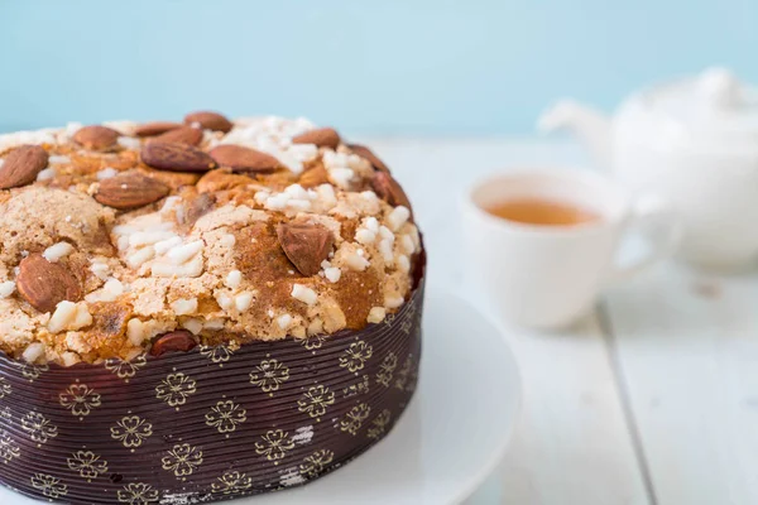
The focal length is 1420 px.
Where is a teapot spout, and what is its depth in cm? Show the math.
Location: (581, 126)
Endpoints: (551, 107), (610, 147)
Size in the image = sqrt((610 - 551)**2 + (147 - 107)**2) = 71 px
Real size ~ 3.8 cm
Distance from the camera = focal length * real size / size in the image = 1420 * 3.8 / 71 = 76.0 cm
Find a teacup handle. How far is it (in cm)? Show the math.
Location: (653, 232)
Endpoints: (615, 283), (666, 202)
Size in the image = sqrt((666 - 615)**2 + (283 - 202)**2) = 96 px
Real size ~ 4.7 cm
Distance from the camera = focal length * real size / size in the image = 1420 * 4.7 / 96 = 69.5 cm
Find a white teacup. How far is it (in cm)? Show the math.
Location: (556, 251)
Endpoints: (465, 264), (675, 219)
Size in the image = sqrt((675 - 465)**2 + (264 - 219)**2) = 215 px
Real size ~ 10.2 cm
Distance from the camera = focal length * real size / size in the image = 1420 * 10.2 / 215 = 67.4 cm
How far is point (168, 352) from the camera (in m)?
0.50
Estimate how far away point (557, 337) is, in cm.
68.8
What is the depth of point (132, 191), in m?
0.54
